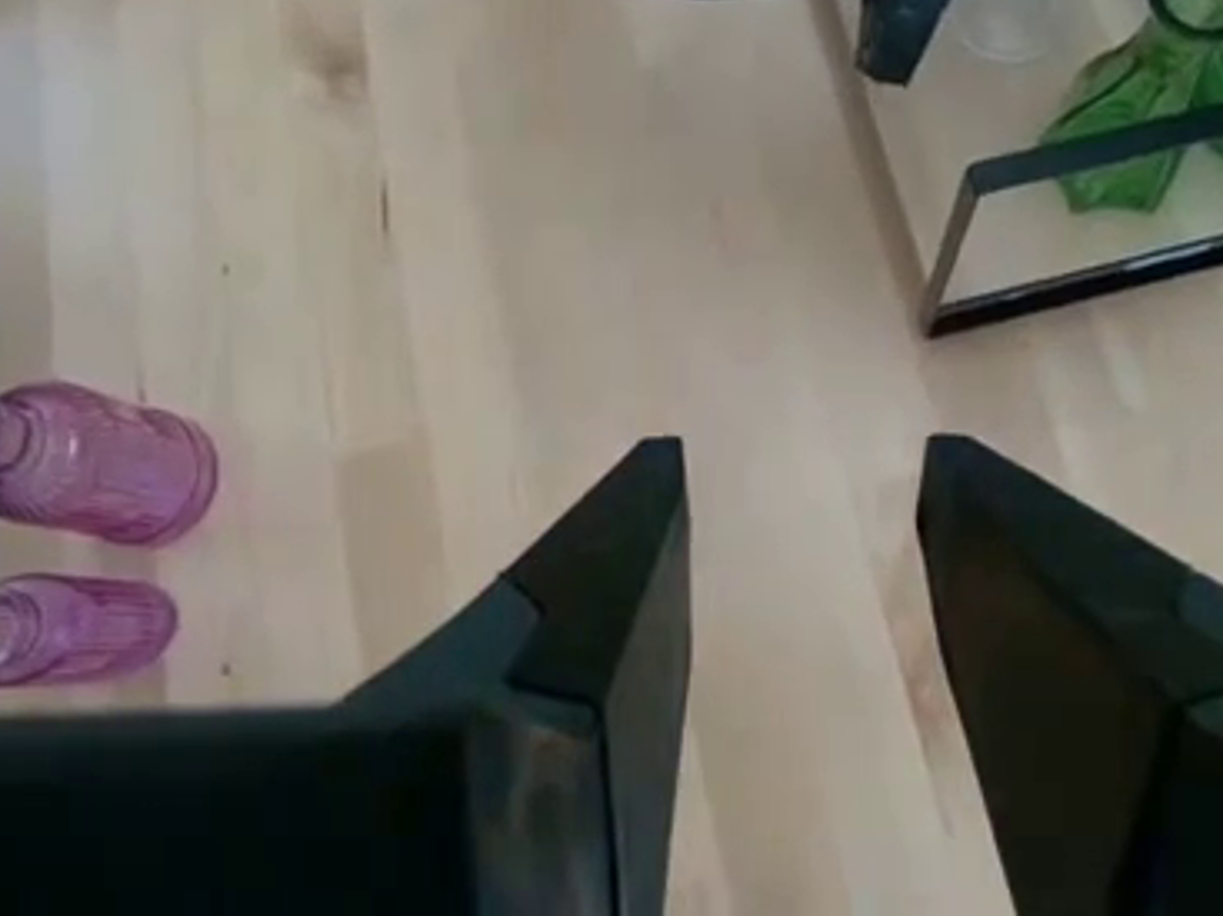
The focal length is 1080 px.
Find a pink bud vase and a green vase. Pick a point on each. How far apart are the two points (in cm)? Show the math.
Pink bud vase: pixel (84, 464), depth ~ 44.3 cm
Green vase: pixel (1138, 84), depth ~ 39.9 cm
Difference in the image plane ~ 44.1 cm
Depth difference = 44.3 - 39.9 = 4.4 cm
Total distance = sqrt(difference in the image plane**2 + depth difference**2) = sqrt(44.1**2 + 4.4**2) = 44.3 cm
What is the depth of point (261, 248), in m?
0.559
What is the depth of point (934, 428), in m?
0.491
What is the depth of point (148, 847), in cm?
3.6
